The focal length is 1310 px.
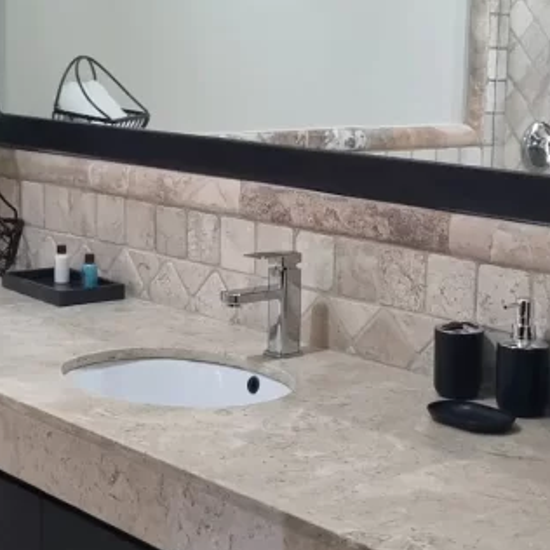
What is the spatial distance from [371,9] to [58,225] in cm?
87

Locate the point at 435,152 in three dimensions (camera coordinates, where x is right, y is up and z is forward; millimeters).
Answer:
(247, 189, 2011)

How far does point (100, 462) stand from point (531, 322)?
24.6 inches

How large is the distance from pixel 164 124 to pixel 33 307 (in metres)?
0.44

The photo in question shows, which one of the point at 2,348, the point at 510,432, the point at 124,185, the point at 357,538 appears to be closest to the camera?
the point at 357,538

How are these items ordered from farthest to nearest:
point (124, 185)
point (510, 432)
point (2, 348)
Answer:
point (124, 185) > point (2, 348) > point (510, 432)

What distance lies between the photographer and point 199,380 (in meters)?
2.14

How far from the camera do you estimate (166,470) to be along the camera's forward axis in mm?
1564

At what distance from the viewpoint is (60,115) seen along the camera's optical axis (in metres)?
2.76

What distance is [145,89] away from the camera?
259cm

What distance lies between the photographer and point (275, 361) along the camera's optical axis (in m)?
2.09

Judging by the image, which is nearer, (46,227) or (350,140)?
(350,140)

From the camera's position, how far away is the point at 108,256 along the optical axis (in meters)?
2.62

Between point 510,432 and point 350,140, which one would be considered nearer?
point 510,432

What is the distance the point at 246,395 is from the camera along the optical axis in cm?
210

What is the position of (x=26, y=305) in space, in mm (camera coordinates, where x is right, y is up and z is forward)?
(-471, -58, 2465)

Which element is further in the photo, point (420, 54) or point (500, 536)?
point (420, 54)

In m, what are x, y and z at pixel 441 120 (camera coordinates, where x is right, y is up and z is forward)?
(0.26, 0.24, 2.05)

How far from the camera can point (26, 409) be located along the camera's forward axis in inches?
70.4

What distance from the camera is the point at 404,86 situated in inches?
84.3

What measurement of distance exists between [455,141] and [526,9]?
22 cm

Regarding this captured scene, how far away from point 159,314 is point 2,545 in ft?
2.03

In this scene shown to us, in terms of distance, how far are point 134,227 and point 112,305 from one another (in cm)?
16
